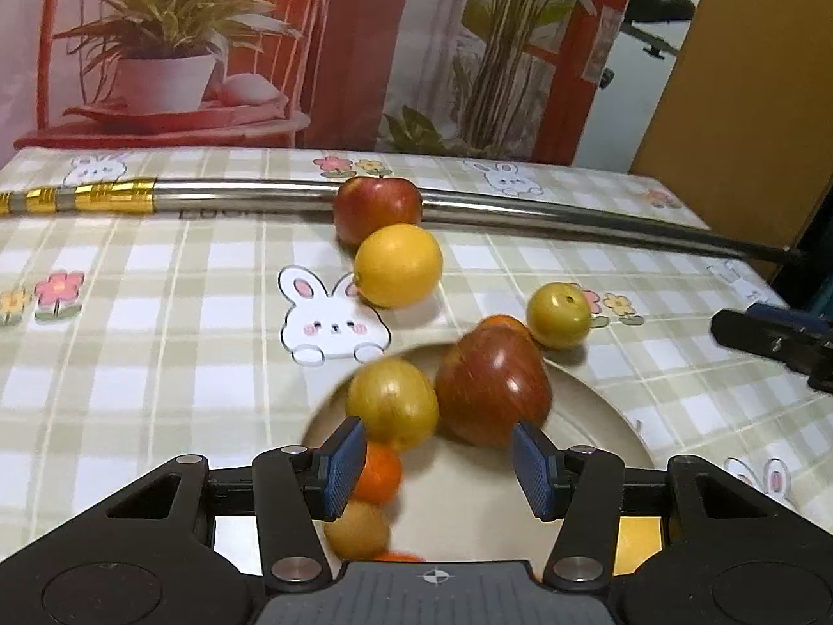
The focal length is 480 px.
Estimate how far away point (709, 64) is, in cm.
57.2
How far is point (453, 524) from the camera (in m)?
0.221
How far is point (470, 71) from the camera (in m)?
0.688
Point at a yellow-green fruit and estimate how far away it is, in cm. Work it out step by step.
Position in the image: (390, 395)
Edges: (363, 367), (424, 440)
Size in pixels = sqrt((424 - 363)^2 + (440 - 367)^2) = 95 px
Physical size: about 4.5 cm
Depth = focal length * physical size / size in pixels = 480 * 4.5 / 95 = 22.7 cm
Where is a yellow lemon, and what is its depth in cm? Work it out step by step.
Position in the image: (397, 265)
Edges: (354, 265), (442, 265)
Size in pixels = 442 - 354 = 88 px
Physical size: about 5.8 cm
Depth = focal length * physical size / size in pixels = 480 * 5.8 / 88 = 31.6 cm
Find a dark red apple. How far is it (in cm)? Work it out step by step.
Position in the image: (493, 380)
Edges: (482, 327), (503, 447)
Size in pixels = sqrt((503 - 482)^2 + (447 - 327)^2) = 122 px
Physical size: about 6.2 cm
Depth = focal length * physical size / size in pixels = 480 * 6.2 / 122 = 24.4 cm
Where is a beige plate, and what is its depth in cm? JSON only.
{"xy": [461, 508], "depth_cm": 22.9}
